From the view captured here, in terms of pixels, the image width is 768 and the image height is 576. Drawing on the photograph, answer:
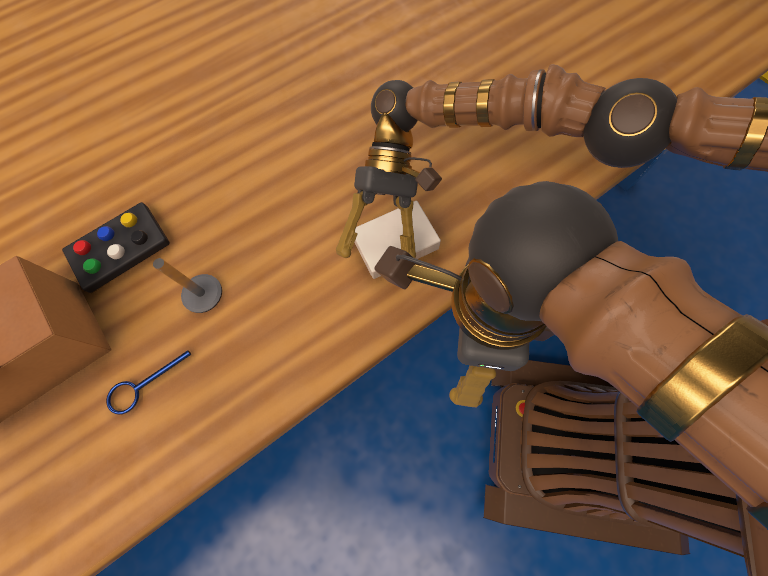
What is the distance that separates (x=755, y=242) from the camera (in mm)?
1492

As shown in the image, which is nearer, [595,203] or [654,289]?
[654,289]

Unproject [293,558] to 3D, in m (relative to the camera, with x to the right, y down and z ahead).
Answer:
(-0.270, 0.808, 1.208)

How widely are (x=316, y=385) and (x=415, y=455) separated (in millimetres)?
776

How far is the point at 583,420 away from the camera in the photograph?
986 millimetres

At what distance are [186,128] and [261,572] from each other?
122.8 cm

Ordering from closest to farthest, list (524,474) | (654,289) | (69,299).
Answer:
(654,289), (69,299), (524,474)

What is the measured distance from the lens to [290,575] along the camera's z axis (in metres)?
1.19

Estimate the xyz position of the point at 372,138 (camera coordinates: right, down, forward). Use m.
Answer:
(-0.023, -0.296, 0.801)

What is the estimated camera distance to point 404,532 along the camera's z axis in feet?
4.00

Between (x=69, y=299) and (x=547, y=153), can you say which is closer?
(x=69, y=299)

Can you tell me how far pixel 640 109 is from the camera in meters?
0.41

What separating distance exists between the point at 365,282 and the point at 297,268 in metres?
0.12

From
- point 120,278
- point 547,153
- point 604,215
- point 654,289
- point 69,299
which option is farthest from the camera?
point 547,153

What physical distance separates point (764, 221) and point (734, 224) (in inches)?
4.46

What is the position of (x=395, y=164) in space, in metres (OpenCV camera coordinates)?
(0.016, -0.174, 0.569)

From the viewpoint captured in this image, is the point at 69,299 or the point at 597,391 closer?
the point at 69,299

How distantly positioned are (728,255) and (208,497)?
1983 millimetres

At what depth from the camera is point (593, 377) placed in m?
1.22

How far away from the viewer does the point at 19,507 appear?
1.972 ft

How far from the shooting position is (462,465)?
127.6 cm

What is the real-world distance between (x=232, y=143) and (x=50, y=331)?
1.499ft

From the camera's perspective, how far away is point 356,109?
0.83 meters
